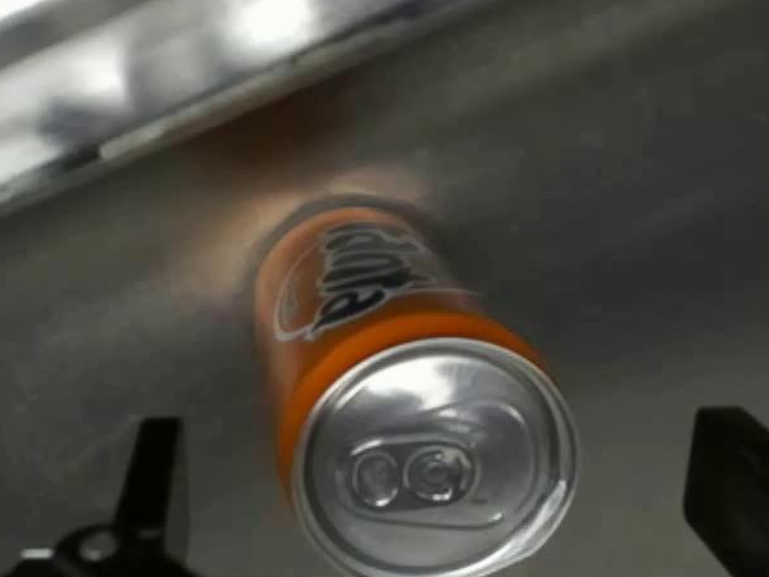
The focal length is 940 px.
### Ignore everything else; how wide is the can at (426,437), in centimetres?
5

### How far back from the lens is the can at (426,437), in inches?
7

